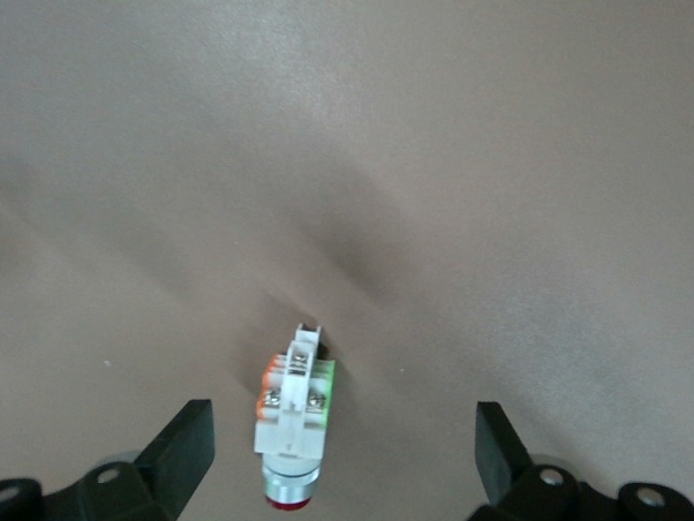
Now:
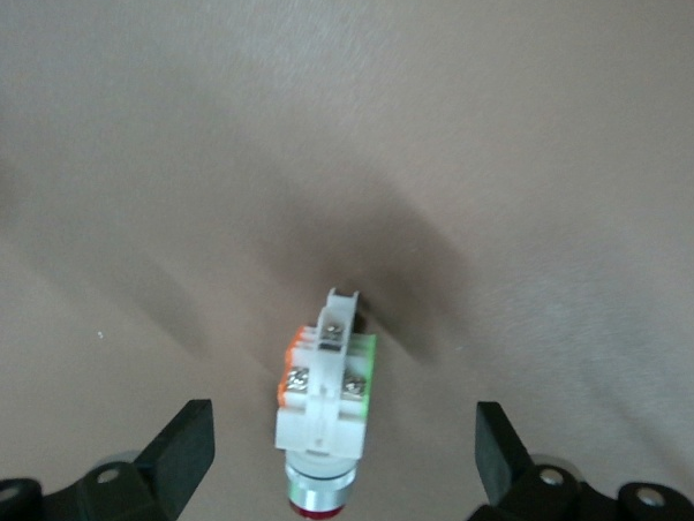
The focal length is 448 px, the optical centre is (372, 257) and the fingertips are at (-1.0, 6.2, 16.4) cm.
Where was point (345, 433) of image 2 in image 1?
[310, 439]
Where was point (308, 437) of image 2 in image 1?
[280, 442]
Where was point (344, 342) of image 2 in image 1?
[308, 368]
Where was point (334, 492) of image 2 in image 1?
[302, 487]
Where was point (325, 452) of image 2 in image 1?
[294, 454]
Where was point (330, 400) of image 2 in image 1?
[297, 413]
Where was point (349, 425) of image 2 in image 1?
[313, 433]
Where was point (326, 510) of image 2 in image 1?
[296, 501]
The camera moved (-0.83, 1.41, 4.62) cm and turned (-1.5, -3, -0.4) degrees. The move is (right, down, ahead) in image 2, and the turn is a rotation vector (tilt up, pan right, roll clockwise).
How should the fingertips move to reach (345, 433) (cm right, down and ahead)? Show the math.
Match in image 1: (310, 439)
Lens distortion: small
Without the rotation = (310, 439) rotated by (1.5, 3, 0.4) degrees = (333, 424)
Shift in x = 333 - 345 = -12 px
Pixels from centre = 333 - 372 = -39 px
Depth = (focal length * move right - pixels from centre * move ahead) / shift = (448 * (-0.83) - (-39) * 4.62) / (-12) = (-371.84 - (-180.18)) / (-12) = -191.66 / (-12) = 16.0 cm
Right of the camera = (x - centre x) * depth / focal length = (345 - 372) * 16.0 / 448 = -1.0 cm
Down from the camera = (y - centre y) * depth / focal length = (433 - 257) * 16.0 / 448 = 6.3 cm
Offset = (right, down, depth) - fingertips = (-1.0, 6.3, 16.0) - (-1.0, 6.2, 16.4) = (0.0, 0.1, -0.4) cm
Between the fingers? yes
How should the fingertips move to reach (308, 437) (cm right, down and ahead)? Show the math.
Match in image 1: (280, 442)
Lens distortion: small, but the parallax is too slight for a reliable depth
Depth by eye ~ 15.1 cm
Right of the camera = (x - centre x) * depth / focal length = (308 - 372) * 15.1 / 448 = -2.2 cm
Down from the camera = (y - centre y) * depth / focal length = (437 - 257) * 15.1 / 448 = 6.1 cm
Offset = (right, down, depth) - fingertips = (-2.2, 6.1, 15.1) - (-1.0, 6.2, 16.4) = (-1.2, -0.1, -1.3) cm
Between the fingers? yes
